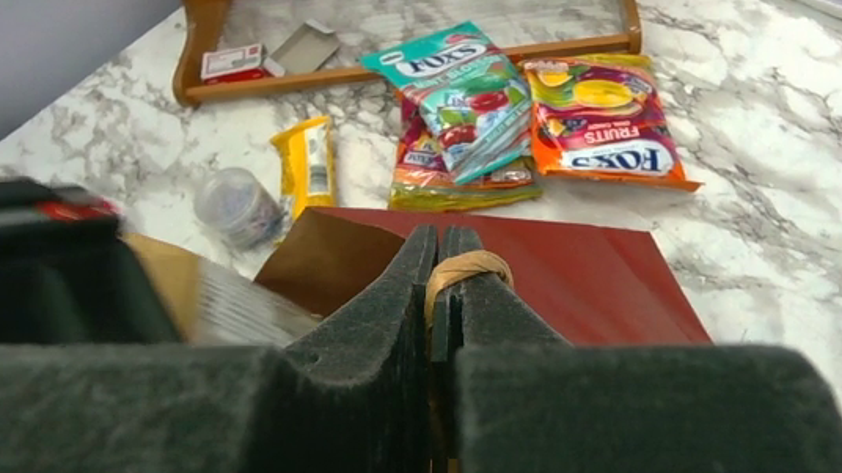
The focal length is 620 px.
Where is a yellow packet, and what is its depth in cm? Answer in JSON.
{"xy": [302, 145], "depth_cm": 58.7}
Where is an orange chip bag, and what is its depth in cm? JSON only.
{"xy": [599, 126], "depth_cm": 52.9}
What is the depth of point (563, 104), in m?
0.54
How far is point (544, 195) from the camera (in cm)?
54.7
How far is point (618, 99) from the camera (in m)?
0.55
